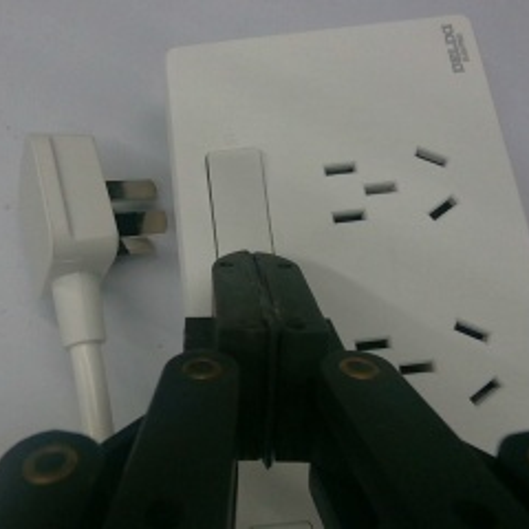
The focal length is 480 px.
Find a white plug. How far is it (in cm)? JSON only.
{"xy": [67, 217], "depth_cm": 11.0}
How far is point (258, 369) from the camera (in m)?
0.073
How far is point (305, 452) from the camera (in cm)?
7.4
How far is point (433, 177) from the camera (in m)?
0.119
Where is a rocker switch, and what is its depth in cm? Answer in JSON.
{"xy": [239, 203], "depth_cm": 12.0}
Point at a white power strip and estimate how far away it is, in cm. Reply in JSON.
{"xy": [358, 221], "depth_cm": 11.7}
